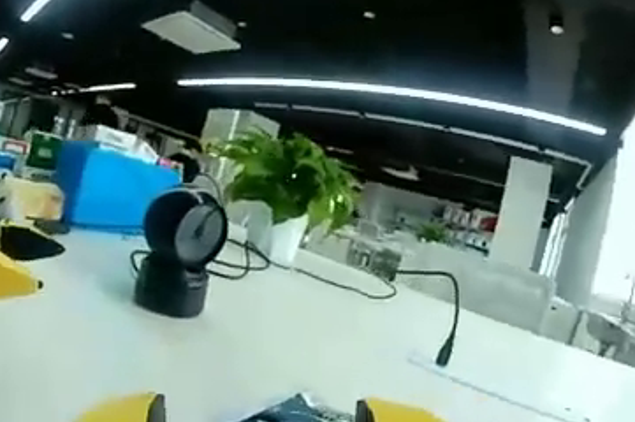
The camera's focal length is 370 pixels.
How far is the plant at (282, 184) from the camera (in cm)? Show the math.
Real size ≈ 20.8 cm
Opposite edges: (277, 222), (290, 136)
Size in pixels = √((290 - 277)² + (222 - 136)²) = 87 px
Depth = focal length × real size / size in pixels = 370 × 20.8 / 87 = 88.5 cm
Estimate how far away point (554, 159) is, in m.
4.082
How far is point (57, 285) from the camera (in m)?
0.344
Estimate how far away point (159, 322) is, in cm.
34.8
